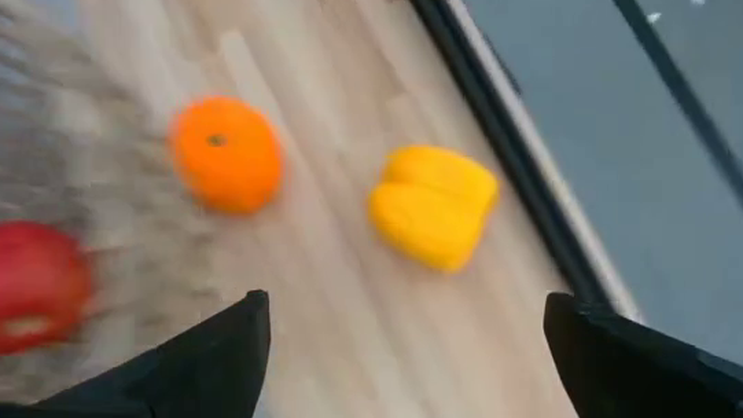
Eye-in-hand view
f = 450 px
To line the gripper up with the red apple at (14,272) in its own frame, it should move 20.8 centimeters left and 5.1 centimeters down.
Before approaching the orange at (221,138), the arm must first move 10.7 centimeters left and 1.1 centimeters up.
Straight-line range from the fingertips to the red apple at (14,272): 24.8 centimeters.
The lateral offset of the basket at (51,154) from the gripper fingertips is 23.3 centimeters left.
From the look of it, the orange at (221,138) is 28.3 centimeters from the camera.
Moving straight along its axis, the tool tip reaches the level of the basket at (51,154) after 20.8 centimeters.
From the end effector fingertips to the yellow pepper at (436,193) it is 17.2 centimeters.
